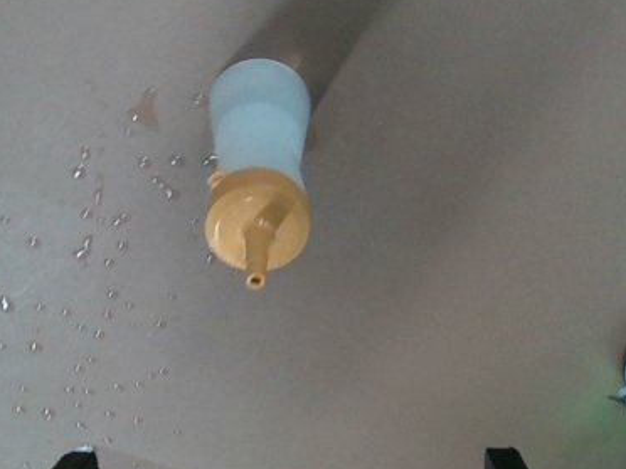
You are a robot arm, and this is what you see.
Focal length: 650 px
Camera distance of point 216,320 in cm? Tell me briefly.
I'd estimate 58cm.

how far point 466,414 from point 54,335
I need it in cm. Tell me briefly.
That's roughly 41cm.

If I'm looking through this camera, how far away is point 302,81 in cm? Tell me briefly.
It's 45cm away.

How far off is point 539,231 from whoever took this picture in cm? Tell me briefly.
Approximately 54cm.

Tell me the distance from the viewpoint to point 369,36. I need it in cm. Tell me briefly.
Close to 44cm.

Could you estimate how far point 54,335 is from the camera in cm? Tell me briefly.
Close to 57cm.

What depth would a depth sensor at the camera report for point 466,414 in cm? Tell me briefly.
That's 67cm.

